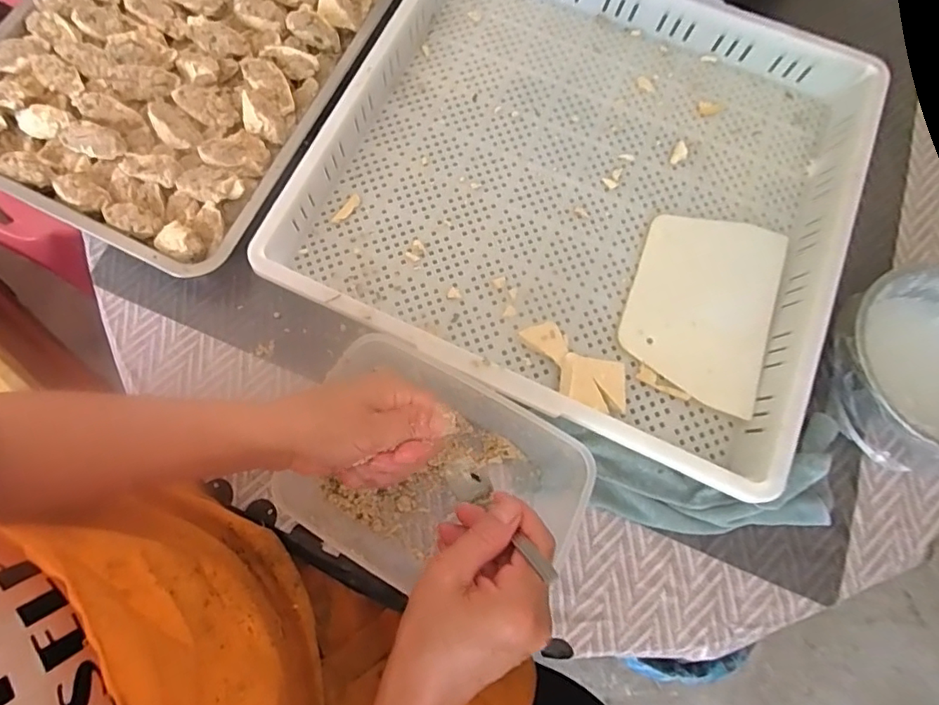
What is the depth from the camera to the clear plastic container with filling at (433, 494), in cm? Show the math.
Edges: (327, 374), (586, 511)
True span across the view: about 22.7 cm
Span in pixels = sqrt((586 - 327)^2 + (511 - 374)^2) = 293 px
Focal length: about 540 px
Depth = focal length * true span / span in pixels = 540 * 22.7 / 293 = 41.8 cm
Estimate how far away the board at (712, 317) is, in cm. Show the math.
Edges: (724, 220), (685, 399)
True span across the view: about 16.7 cm
Span in pixels = sqrt((724 - 685)^2 + (399 - 220)^2) = 183 px
Depth = focal length * true span / span in pixels = 540 * 16.7 / 183 = 49.3 cm
